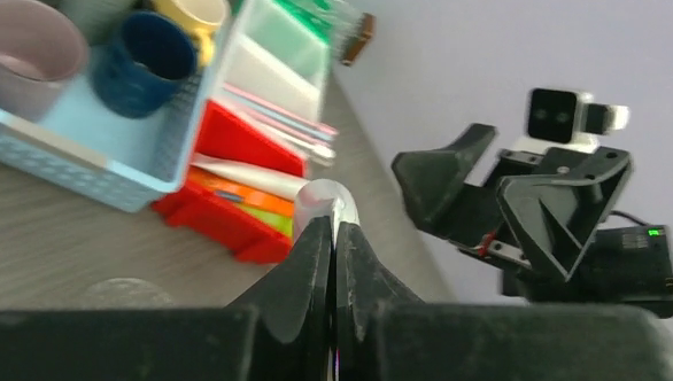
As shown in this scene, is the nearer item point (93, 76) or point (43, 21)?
point (43, 21)

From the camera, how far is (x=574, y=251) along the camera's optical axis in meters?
0.30

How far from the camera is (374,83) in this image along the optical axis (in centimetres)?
89.5

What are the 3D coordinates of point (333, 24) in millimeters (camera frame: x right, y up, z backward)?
(-5, 264, -776)

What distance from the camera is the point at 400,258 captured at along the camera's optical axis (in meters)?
0.80

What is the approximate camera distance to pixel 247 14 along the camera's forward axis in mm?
656

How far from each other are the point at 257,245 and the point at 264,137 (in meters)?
0.12

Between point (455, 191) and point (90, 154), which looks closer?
point (455, 191)

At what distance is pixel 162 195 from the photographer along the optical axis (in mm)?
465

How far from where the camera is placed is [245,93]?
0.67 m

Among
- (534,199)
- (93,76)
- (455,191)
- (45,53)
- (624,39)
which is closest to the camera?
(534,199)

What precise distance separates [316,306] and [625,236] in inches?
14.25

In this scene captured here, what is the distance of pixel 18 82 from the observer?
39.2 centimetres

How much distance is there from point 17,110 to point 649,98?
2.460 ft

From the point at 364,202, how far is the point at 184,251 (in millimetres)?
340

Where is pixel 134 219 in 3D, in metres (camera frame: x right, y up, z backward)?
(-0.204, -0.029, -0.504)

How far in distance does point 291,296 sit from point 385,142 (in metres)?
0.83

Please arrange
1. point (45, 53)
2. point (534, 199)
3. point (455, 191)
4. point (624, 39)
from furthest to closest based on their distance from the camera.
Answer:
1. point (624, 39)
2. point (45, 53)
3. point (455, 191)
4. point (534, 199)

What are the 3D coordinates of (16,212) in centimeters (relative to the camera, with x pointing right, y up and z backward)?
(-27.7, -1.9, -43.0)

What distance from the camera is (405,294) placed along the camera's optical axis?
8.8 cm

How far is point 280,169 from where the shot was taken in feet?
1.98

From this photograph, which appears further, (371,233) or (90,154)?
(371,233)

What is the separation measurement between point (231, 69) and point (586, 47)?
1.644 ft
